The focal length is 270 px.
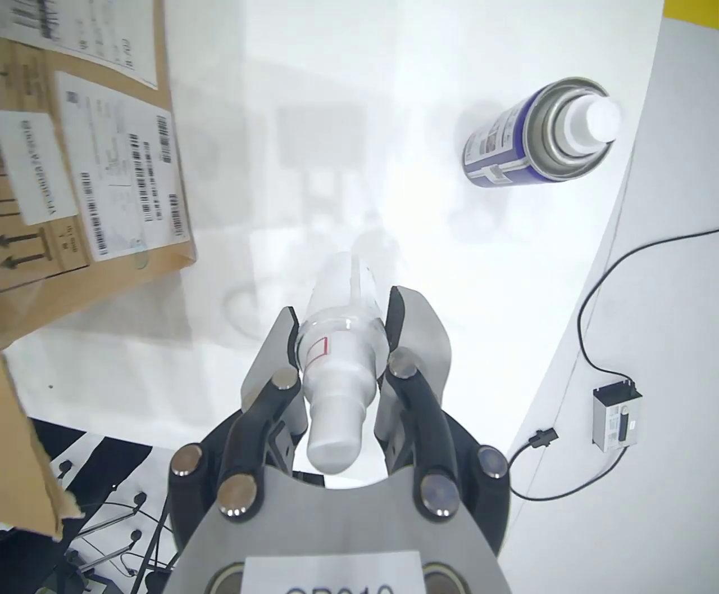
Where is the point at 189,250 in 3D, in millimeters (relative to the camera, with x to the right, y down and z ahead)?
(-147, -38, 234)

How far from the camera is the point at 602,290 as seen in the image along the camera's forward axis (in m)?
0.77

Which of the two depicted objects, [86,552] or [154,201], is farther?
[86,552]

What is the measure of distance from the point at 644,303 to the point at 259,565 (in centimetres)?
115.5

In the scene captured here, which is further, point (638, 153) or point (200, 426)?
point (638, 153)

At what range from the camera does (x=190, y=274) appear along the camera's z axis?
0.26 m

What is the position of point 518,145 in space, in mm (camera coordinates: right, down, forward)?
(81, -74, 130)

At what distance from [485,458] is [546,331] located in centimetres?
22.4

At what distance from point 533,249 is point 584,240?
41mm

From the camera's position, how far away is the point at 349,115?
7.83 inches

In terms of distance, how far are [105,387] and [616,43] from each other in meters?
0.60

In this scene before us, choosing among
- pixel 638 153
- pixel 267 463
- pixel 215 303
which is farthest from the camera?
pixel 638 153

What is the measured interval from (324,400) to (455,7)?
25.7 cm

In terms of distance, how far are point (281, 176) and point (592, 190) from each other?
9.74 inches

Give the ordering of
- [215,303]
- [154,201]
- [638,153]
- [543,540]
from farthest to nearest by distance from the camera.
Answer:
[543,540]
[638,153]
[215,303]
[154,201]

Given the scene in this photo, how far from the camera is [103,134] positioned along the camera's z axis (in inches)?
5.57

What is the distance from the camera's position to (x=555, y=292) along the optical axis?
0.762 ft

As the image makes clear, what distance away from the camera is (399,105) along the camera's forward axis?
7.63 inches

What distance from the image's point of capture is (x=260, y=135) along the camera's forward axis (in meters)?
0.21

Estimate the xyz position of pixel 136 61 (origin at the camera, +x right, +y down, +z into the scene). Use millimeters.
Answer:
(-141, -149, 155)

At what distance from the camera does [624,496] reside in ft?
3.45

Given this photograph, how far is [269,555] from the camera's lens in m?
0.05

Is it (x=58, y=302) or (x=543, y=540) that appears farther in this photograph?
(x=543, y=540)
